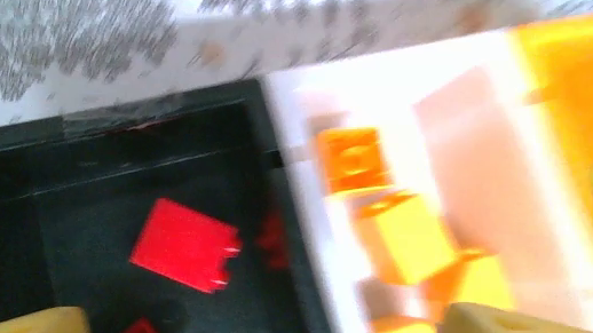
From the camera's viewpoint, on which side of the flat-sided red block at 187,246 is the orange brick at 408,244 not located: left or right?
left

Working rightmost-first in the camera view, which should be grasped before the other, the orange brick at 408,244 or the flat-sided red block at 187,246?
the orange brick

